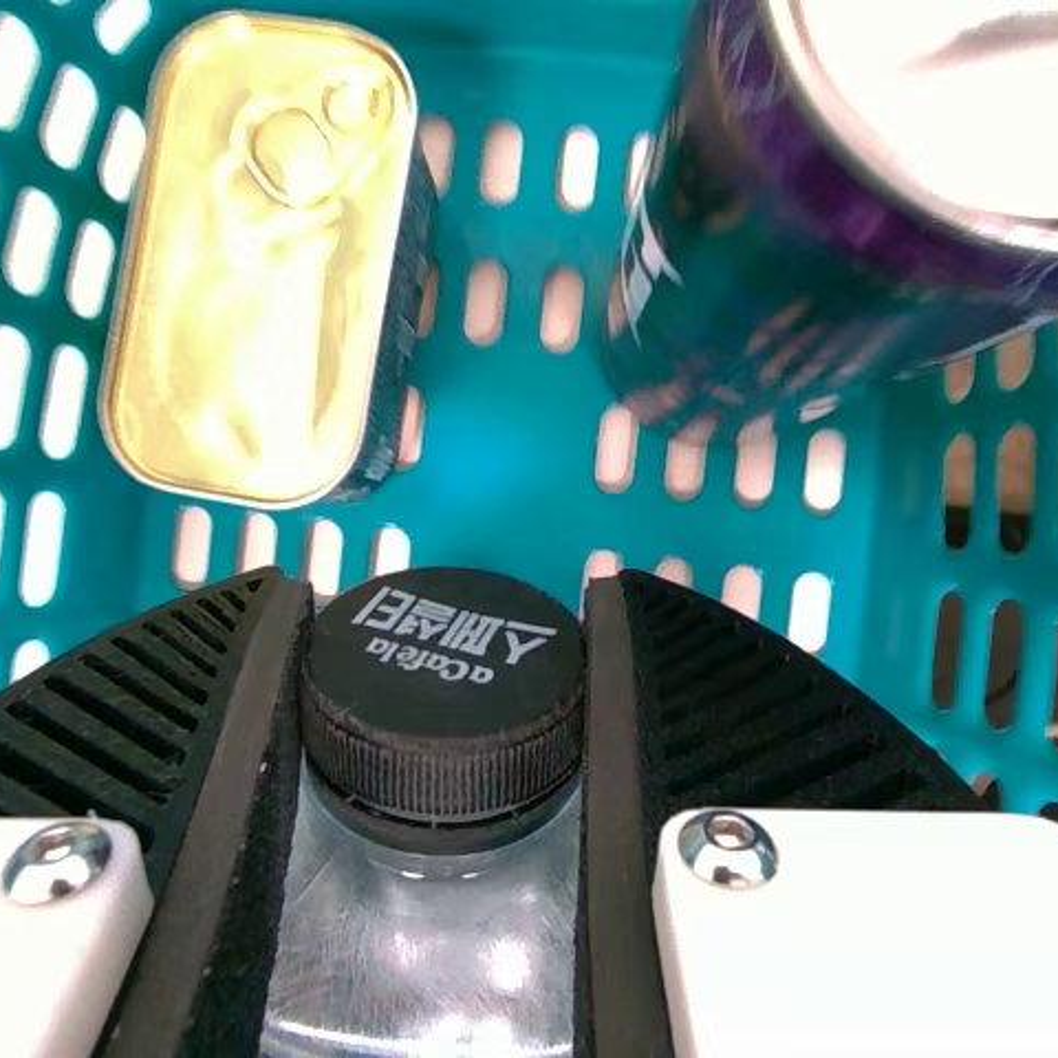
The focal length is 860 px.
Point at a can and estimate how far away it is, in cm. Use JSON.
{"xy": [276, 263], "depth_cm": 18.0}
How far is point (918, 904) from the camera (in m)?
0.062
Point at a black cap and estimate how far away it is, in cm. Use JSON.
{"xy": [444, 673], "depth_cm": 11.1}
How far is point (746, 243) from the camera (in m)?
0.093
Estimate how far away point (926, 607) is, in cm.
19.5
